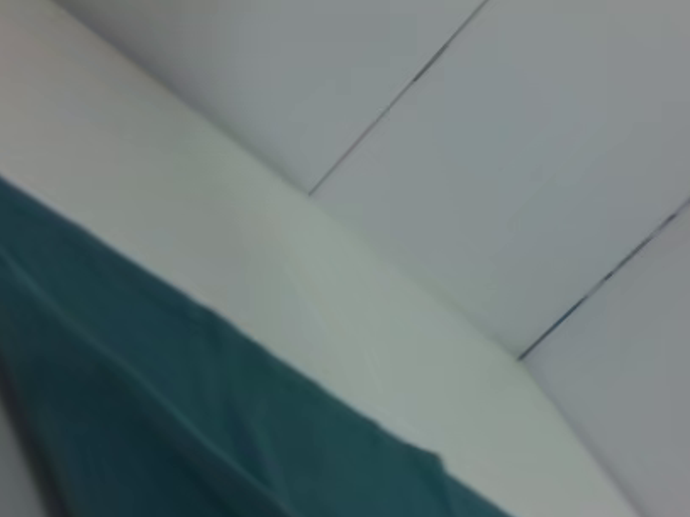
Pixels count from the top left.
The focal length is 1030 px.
Would the surface at [587, 68] be farther from the viewpoint than the surface at [445, 511]?
=> yes
Is the surface at [585, 229] or the surface at [309, 256] the nearer one?
=> the surface at [309, 256]
Along the optical axis, what's the offset from the surface at [165, 277] to the surface at [568, 234]?
=> 66.5 centimetres
Give the depth of the surface at [290, 331] relative to the camera.
=> 66.1 centimetres
How far does the surface at [165, 277] sit from the surface at [585, 229]?
=> 76.8 centimetres
